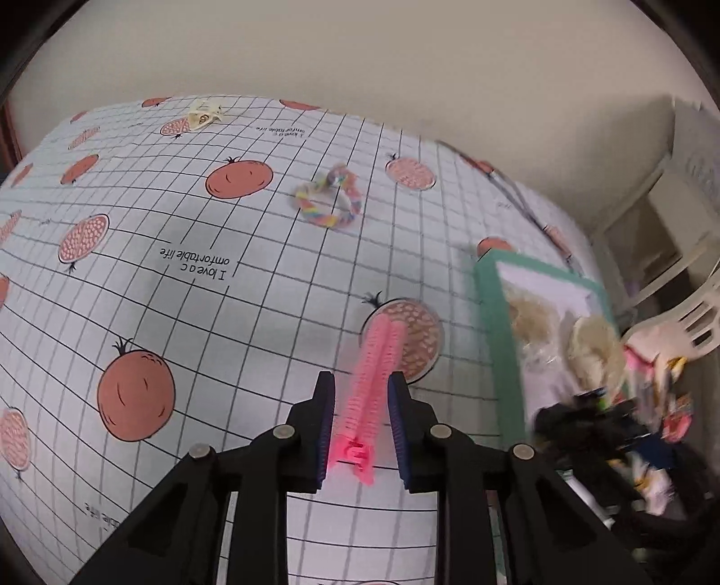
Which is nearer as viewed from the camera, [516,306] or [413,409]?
[413,409]

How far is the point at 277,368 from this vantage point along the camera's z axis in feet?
0.557

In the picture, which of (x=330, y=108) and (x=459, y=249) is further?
(x=330, y=108)

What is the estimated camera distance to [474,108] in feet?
1.094

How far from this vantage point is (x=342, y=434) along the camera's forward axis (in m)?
0.139

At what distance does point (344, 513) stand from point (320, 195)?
0.857ft

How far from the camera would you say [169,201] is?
0.205 m

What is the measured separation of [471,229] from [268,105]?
1.095 feet

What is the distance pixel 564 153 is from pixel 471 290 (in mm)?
397

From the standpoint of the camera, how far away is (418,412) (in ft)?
0.294

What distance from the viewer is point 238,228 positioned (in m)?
0.210

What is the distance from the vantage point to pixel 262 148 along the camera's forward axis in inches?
10.45

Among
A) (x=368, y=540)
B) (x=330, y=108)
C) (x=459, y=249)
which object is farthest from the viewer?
(x=330, y=108)

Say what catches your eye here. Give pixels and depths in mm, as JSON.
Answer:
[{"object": "tablecloth", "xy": [180, 315], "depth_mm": 166}, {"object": "pink hair comb", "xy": [374, 374], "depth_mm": 159}]

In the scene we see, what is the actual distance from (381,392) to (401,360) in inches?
1.73

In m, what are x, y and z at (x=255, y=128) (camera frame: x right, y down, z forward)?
(-0.134, -0.236, 0.285)

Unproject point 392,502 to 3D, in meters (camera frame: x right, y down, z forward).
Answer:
(0.022, 0.125, 0.147)

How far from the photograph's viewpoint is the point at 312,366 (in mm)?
176
